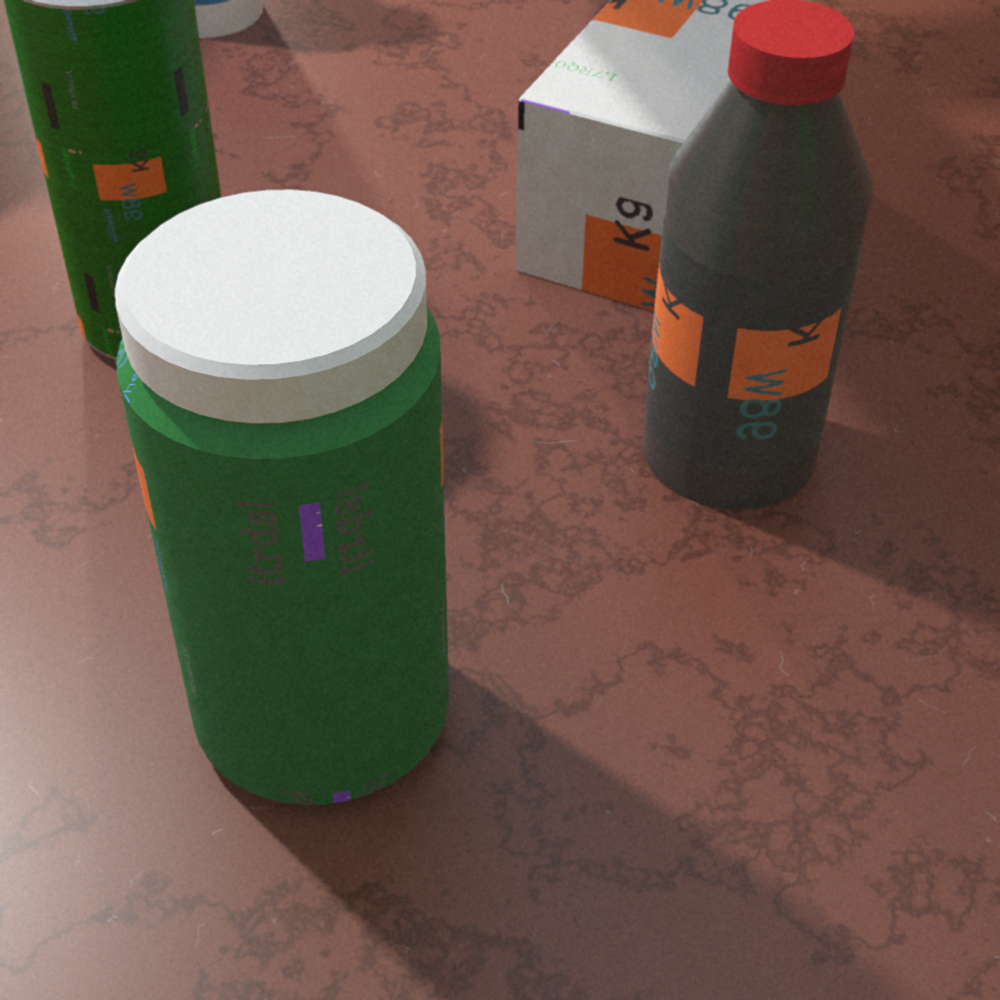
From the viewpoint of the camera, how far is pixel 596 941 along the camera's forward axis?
1.201 ft

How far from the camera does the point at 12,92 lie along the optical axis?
638 mm

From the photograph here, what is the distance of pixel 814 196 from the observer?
39.6 centimetres

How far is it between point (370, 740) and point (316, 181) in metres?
0.287

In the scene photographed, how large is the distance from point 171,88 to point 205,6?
0.234 meters

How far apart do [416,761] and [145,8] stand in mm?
219

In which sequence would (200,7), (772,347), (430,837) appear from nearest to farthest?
(430,837) < (772,347) < (200,7)

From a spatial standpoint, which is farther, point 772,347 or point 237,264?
point 772,347

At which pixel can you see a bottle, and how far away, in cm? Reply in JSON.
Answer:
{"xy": [757, 266], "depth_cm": 40.6}

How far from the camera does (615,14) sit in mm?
545

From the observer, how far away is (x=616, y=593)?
444 millimetres

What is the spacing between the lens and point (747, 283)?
0.410 meters

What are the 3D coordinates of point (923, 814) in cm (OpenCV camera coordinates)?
(10.7, 8.0, 39.2)

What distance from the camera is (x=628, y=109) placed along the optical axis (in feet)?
1.639

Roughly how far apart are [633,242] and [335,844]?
0.775 ft

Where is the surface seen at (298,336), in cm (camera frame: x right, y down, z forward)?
(-3.9, -3.1, 29.7)

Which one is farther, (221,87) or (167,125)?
(221,87)

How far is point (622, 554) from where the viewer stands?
45.5 cm
